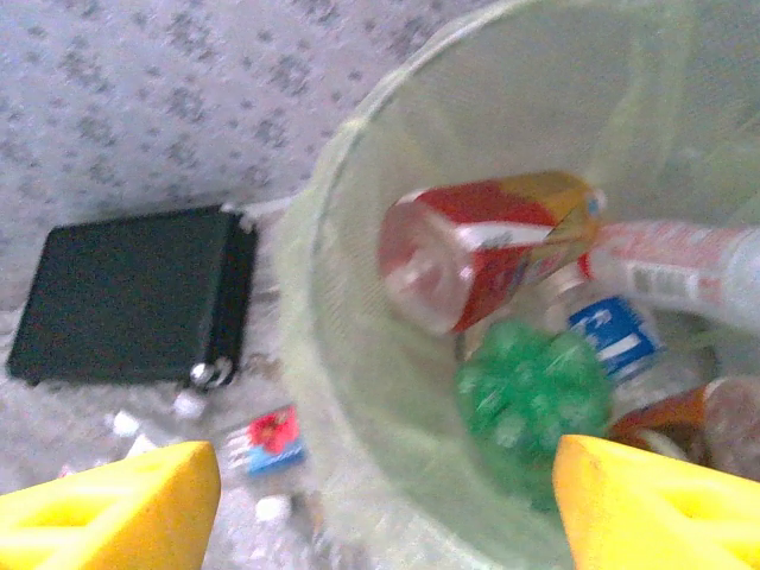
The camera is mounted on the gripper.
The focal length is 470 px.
(1) Could you tell me the width of the labelled bottle @ (460, 246)? Measure in mm. Number only.
Solution: 71
(2) Roughly how far is the bin @ (632, 95) from the labelled bottle @ (460, 246) in the actual scene? Measure in mm. Number only.
Solution: 133
(3) What's the depth to the labelled bottle @ (460, 246)? Measure in mm. Number only.
Solution: 217
(4) Find the depth of the bin @ (632, 95). Measure in mm. Number only.
Solution: 247
